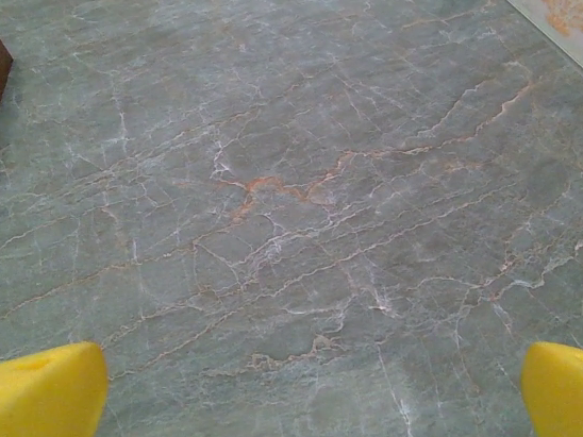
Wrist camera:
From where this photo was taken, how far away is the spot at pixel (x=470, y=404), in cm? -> That's 13.8 centimeters.
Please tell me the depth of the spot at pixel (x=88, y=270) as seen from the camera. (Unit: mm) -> 177 millimeters or so.
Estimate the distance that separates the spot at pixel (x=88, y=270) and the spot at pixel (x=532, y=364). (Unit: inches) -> Close to 6.4 inches.
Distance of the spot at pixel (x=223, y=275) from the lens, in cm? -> Depth: 17.2 centimeters.
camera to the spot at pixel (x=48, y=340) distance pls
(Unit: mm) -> The camera is 160 millimeters from the spot at pixel (x=48, y=340).
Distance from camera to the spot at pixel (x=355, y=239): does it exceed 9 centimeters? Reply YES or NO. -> YES
